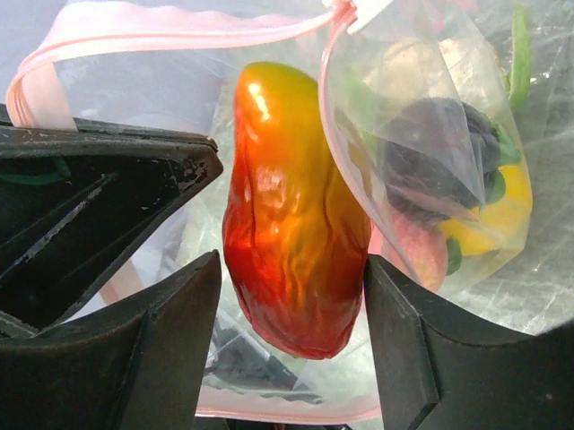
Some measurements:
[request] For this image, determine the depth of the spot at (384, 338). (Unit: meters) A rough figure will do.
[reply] 0.11 m.
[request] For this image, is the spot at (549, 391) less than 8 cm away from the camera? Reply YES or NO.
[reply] YES.
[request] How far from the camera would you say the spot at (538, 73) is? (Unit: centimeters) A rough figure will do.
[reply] 27 cm.
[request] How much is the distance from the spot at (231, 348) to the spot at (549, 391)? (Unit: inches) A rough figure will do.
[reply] 19 in.
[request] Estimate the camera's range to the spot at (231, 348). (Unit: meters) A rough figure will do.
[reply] 0.48 m.
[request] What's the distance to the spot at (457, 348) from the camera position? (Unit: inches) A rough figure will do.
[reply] 2 in.
